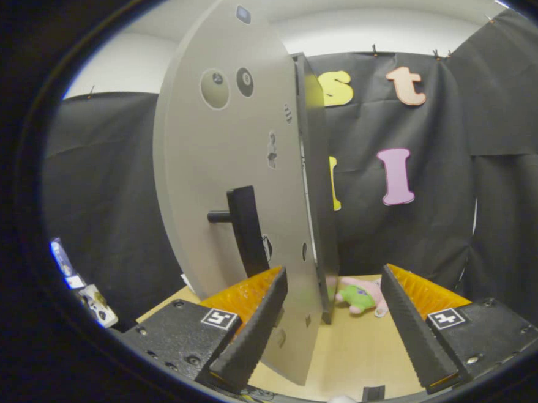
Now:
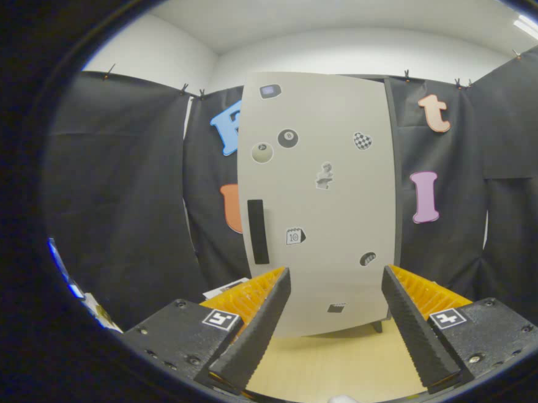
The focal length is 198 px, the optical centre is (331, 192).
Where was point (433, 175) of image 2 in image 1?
[405, 152]
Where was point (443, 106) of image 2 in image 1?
[416, 78]
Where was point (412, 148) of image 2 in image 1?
[381, 123]
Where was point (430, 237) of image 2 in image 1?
[406, 221]
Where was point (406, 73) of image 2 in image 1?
[374, 48]
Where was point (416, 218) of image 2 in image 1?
[387, 199]
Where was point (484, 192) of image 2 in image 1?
[471, 170]
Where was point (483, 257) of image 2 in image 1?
[473, 245]
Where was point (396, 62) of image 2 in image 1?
[364, 39]
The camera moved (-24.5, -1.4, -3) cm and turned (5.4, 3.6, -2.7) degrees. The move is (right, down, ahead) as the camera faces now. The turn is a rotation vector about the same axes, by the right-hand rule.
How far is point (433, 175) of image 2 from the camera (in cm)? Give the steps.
Same point in image 1: (405, 152)
Lens distortion: too large to triangulate
Depth by eye ≈ 99.6 cm
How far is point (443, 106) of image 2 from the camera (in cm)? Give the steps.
Same point in image 1: (416, 78)
Lens distortion: too large to triangulate
Depth by eye ≈ 98.4 cm
